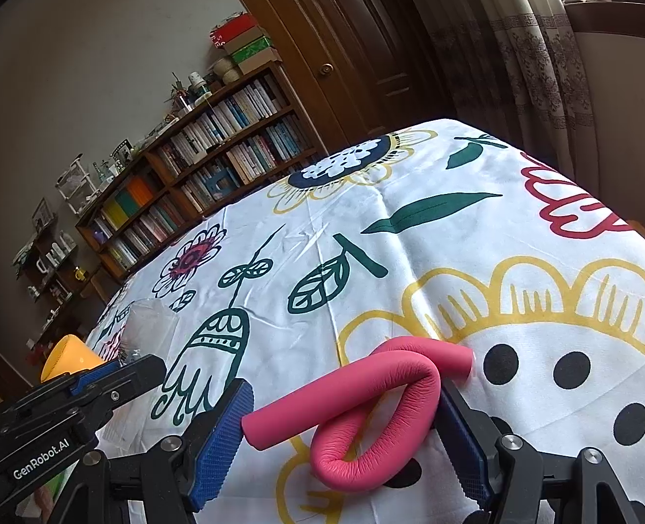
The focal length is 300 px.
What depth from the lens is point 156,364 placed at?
14.7cm

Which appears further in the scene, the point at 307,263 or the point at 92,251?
the point at 92,251

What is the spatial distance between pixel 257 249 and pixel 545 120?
3.885ft

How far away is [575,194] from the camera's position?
159mm

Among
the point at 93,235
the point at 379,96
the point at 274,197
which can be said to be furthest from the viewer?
the point at 93,235

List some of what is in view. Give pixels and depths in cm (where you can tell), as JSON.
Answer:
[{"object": "flowered cloth", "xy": [391, 261], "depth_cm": 19.7}, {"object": "bendy pink foam tube", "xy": [381, 408]}]

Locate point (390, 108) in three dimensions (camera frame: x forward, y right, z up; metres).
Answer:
(1.528, 0.365, 0.879)

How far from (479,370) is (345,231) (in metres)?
0.167

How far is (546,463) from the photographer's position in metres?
0.051

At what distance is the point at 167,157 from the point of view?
1.477 m

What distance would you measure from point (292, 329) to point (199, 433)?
12.3 cm

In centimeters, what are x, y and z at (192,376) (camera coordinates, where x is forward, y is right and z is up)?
(20.7, -10.2, -8.5)

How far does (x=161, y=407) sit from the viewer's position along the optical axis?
19.7cm

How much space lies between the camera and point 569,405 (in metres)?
0.079

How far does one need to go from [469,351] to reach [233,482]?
13.6 cm

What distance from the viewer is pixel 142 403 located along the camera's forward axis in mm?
214

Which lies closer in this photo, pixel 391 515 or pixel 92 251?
pixel 391 515

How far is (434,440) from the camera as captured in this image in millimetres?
100
